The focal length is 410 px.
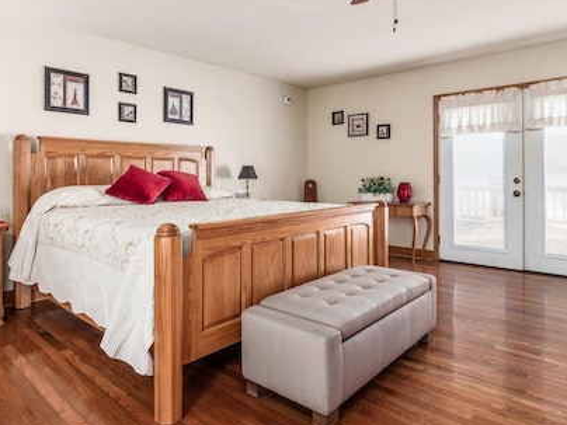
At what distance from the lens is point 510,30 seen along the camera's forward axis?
3869 millimetres

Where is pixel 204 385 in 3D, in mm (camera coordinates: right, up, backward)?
(-416, -900, -2164)

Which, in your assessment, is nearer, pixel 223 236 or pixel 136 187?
pixel 223 236

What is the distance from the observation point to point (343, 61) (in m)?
4.85

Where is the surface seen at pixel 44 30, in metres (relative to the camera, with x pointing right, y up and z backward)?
(-2.12, 1.61, -3.56)

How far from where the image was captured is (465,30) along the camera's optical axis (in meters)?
3.84

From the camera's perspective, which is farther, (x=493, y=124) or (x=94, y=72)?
(x=493, y=124)

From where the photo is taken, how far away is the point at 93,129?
3929 millimetres

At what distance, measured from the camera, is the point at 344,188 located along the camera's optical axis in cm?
609

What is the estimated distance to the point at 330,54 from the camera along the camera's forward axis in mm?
4564

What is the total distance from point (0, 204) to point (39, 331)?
1.21 metres

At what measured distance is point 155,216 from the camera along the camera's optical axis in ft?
8.34

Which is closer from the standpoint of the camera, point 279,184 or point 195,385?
point 195,385

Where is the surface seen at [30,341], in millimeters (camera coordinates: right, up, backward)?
(-1682, -854, -2723)

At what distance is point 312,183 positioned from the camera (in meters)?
6.33

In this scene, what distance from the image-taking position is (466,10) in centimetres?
338

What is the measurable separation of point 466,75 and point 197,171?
3.38m

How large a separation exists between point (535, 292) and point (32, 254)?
4.29 m

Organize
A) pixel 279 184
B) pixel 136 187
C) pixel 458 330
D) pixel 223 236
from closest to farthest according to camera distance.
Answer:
pixel 223 236 → pixel 458 330 → pixel 136 187 → pixel 279 184

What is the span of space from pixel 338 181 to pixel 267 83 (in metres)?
1.77

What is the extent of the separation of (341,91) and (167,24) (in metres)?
3.05

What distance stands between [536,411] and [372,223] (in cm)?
174

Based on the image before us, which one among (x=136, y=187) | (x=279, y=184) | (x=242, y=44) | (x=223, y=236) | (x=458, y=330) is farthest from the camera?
(x=279, y=184)
